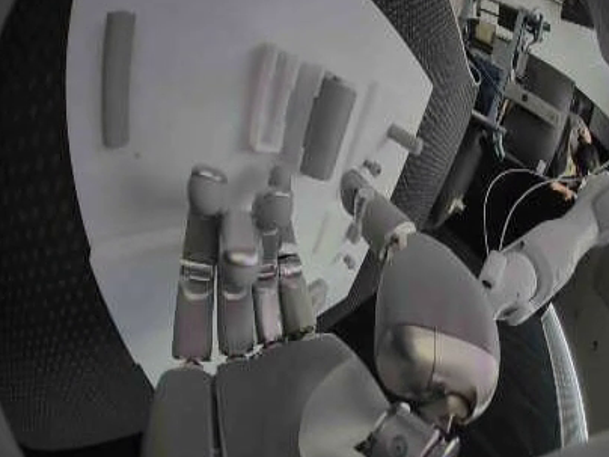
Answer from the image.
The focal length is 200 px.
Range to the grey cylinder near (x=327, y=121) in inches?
~5.1 inches
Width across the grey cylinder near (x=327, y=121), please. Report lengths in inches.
~1.0 inches
